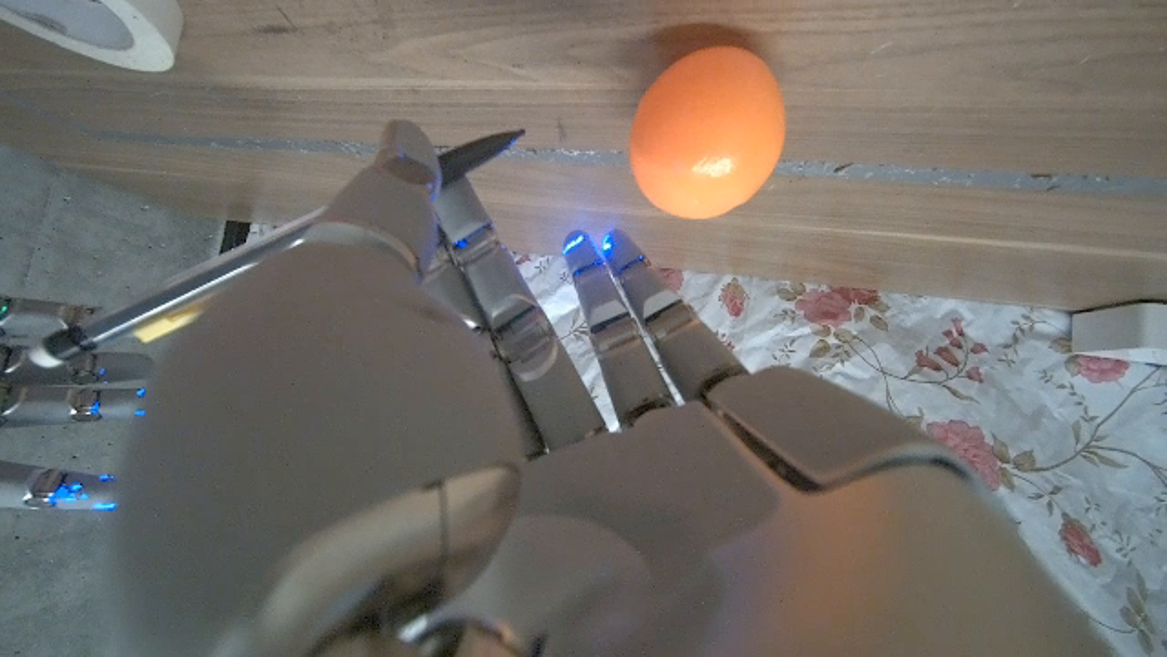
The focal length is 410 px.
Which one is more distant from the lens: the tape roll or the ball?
the tape roll
